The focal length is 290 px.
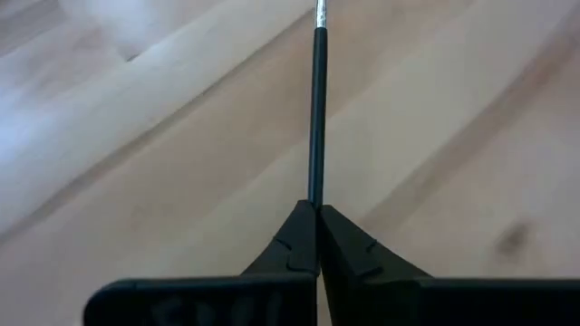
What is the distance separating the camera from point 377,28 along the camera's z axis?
15.0 cm

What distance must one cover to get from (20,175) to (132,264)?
0.068 m

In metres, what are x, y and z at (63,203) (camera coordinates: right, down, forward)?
(-0.100, 0.016, 0.126)

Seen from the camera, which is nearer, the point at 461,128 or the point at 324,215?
the point at 324,215

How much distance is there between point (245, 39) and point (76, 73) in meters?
0.085

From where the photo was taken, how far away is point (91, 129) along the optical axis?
13.6 centimetres

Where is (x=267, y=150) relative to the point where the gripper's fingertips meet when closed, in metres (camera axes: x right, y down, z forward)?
(-0.021, -0.026, 0.023)

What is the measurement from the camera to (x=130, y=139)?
134mm

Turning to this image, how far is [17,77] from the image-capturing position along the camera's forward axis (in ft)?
0.472

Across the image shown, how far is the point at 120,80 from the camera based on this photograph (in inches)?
5.63

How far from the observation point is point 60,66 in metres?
0.145

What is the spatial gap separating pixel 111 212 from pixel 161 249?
0.028 m

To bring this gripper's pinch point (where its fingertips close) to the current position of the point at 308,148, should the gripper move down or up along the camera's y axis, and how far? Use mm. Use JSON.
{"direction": "up", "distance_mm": 27}

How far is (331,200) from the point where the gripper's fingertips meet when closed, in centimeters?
1.8

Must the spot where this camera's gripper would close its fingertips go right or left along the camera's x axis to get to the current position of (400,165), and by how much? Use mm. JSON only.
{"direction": "right", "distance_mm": 37}

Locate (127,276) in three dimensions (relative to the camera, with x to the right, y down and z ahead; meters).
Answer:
(-0.067, 0.045, 0.118)

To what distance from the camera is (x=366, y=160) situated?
0.130 metres

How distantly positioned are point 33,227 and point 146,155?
0.055 meters

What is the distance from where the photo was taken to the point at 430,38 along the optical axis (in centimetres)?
14.8

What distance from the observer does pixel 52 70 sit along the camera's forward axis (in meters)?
0.145

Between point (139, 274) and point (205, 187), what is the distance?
4.3cm

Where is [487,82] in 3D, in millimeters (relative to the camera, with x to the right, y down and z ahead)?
(94, -40, 140)

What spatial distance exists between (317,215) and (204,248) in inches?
2.14

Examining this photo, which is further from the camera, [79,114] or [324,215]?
[79,114]

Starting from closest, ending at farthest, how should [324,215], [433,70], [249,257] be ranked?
1. [324,215]
2. [249,257]
3. [433,70]

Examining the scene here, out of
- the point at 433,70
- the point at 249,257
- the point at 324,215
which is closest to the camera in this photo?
the point at 324,215
